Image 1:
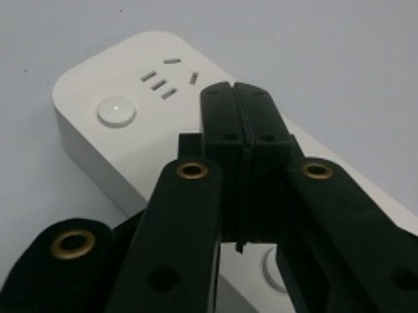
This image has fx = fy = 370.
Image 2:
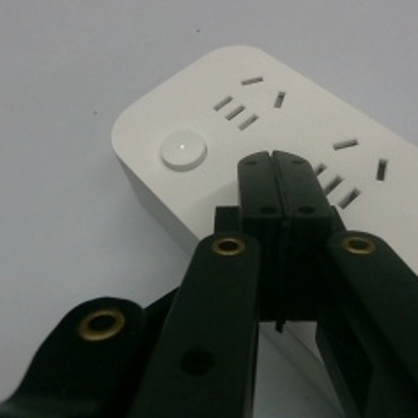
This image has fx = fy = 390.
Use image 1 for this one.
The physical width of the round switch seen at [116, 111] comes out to 1.4 cm.
